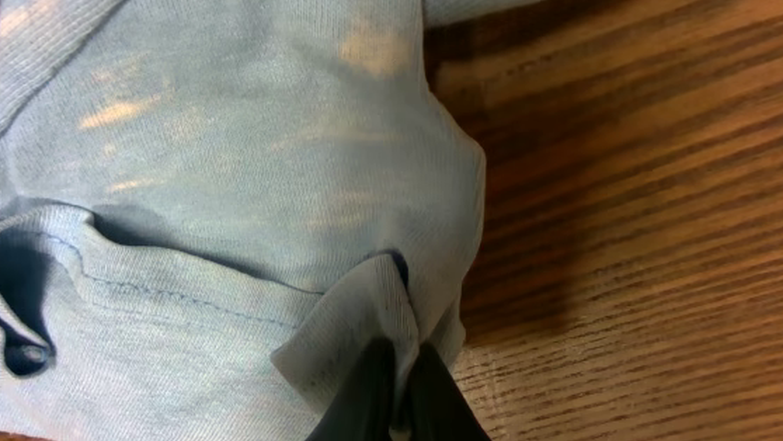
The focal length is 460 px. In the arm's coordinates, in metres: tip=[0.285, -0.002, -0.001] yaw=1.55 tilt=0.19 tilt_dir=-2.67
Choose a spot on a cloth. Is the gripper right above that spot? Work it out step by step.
Cloth: at (219, 165)
Going straight down, the gripper lands at: (403, 345)
Offset right in the picture ~ -0.038 m
Offset up in the picture ~ 0.040 m
Picture right, in the arm's axes = (cos(yaw), sin(yaw)) = (cos(1.55), sin(1.55)) = (0.021, 1.000)
Picture up, in the arm's axes = (-sin(yaw), cos(yaw)) = (-1.000, 0.021)
Move = offset right * picture right + offset up * picture up = -0.038 * (0.021, 1.000) + 0.040 * (-1.000, 0.021) = (-0.041, -0.037) m
New position = tip + move = (0.285, -0.002) + (-0.041, -0.037) = (0.244, -0.039) m
Length of the move = sqrt((-0.041)**2 + (-0.037)**2) = 0.055 m
Lined up (within 0.02 m)? 0.055 >= 0.02, so no
